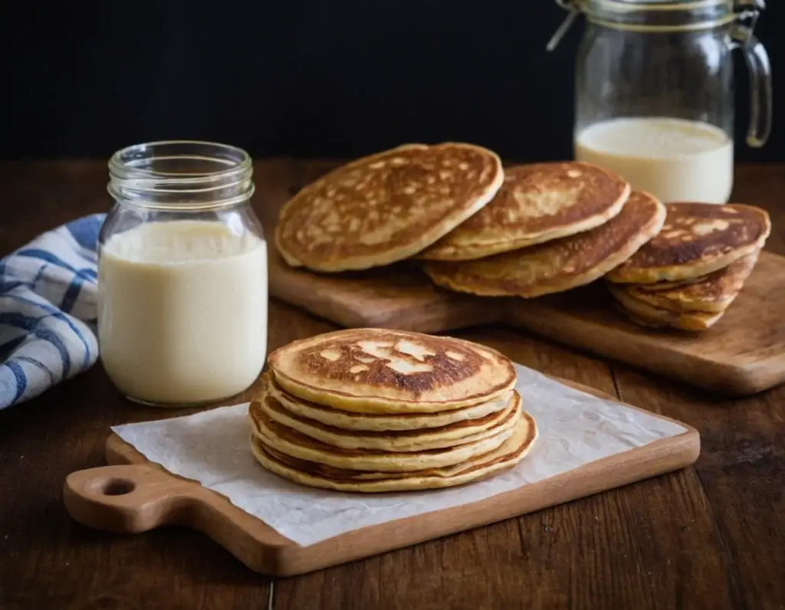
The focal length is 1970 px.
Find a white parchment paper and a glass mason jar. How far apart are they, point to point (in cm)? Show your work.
White parchment paper: pixel (336, 510), depth ~ 84.2 cm
Glass mason jar: pixel (181, 276), depth ~ 94.9 cm
Offset across the image ~ 12.8 cm
Depth offset = 94.9 - 84.2 = 10.7 cm
Distance = sqrt(offset across the image**2 + depth offset**2) = sqrt(12.8**2 + 10.7**2) = 16.7 cm
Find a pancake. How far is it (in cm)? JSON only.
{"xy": [401, 479], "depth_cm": 85.3}
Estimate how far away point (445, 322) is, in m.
1.110
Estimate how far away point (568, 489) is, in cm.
87.2
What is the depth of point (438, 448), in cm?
85.8
